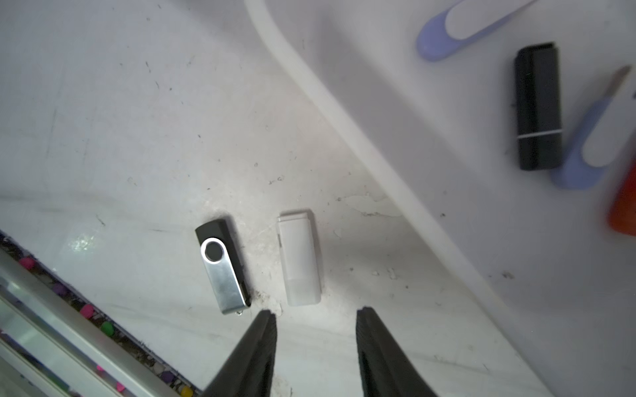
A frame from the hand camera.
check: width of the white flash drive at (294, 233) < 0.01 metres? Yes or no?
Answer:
no
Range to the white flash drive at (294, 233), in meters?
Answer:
roughly 0.131 metres
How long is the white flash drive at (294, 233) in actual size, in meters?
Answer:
roughly 0.052 metres
